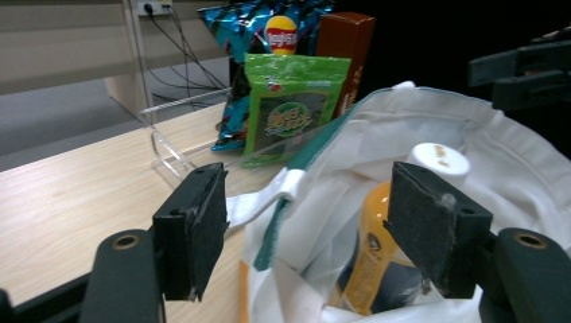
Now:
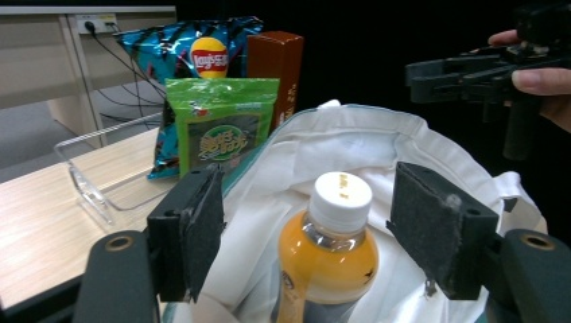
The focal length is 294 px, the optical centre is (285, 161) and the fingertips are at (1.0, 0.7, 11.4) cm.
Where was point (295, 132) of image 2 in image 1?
[368, 111]
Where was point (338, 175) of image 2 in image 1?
[433, 147]
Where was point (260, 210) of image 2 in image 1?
[320, 188]
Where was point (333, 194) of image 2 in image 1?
[432, 162]
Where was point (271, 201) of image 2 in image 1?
[329, 180]
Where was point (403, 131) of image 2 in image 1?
[474, 118]
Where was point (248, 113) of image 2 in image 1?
[317, 92]
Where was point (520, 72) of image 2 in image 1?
out of view
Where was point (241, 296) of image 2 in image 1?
[307, 261]
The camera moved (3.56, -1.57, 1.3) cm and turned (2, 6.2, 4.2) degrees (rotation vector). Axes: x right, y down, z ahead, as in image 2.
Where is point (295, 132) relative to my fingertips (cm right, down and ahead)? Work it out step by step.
Same point in image 1: (368, 111)
Lens distortion: small
With the camera's turn undone = (368, 111) rotated by (-2, -6.2, -4.2) degrees = (331, 118)
Parallax in x = 331 - 295 = 36 px
Pixels from centre = 331 - 285 = 46 px
Depth = (focal length * move right - pixels from centre * move ahead) / parallax = (294 * 3.56 - 46 * 1.3) / 36 = (1046.64 - 59.8) / 36 = 986.84 / 36 = 27.4 cm
Right of the camera = (x - centre x) * depth / focal length = (295 - 285) * 27.4 / 294 = 0.9 cm
Down from the camera = (y - centre y) * depth / focal length = (132 - 161) * 27.4 / 294 = -2.7 cm
From the fingertips = (right, down, depth) - fingertips = (0.9, -2.7, 27.4) - (1.0, 0.7, 11.4) = (-0.1, -3.4, 16.0) cm
Would the fingertips close on that exact spot? no
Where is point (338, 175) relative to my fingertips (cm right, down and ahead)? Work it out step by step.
Same point in image 1: (433, 147)
Lens distortion: small
With the camera's turn undone = (433, 147) rotated by (-2, -6.2, -4.2) degrees = (394, 149)
Parallax in x = 394 - 338 = 56 px
Pixels from centre = 394 - 285 = 109 px
Depth = (focal length * move right - pixels from centre * move ahead) / parallax = (294 * 3.56 - 109 * 1.3) / 56 = (1046.64 - 141.7) / 56 = 904.94 / 56 = 16.2 cm
Right of the camera = (x - centre x) * depth / focal length = (338 - 285) * 16.2 / 294 = 2.9 cm
Down from the camera = (y - centre y) * depth / focal length = (175 - 161) * 16.2 / 294 = 0.8 cm
From the fingertips = (right, down, depth) - fingertips = (2.9, 0.8, 16.2) - (1.0, 0.7, 11.4) = (1.9, 0.1, 4.8) cm
Would the fingertips close on that exact spot? no
